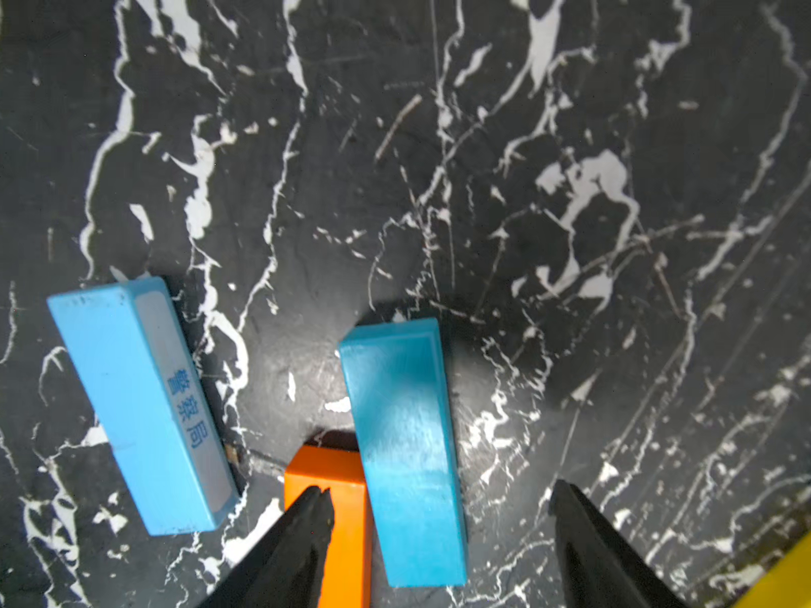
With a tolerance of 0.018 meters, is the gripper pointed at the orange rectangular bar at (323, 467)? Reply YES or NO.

NO

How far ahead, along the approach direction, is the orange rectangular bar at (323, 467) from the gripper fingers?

around 0.019 meters

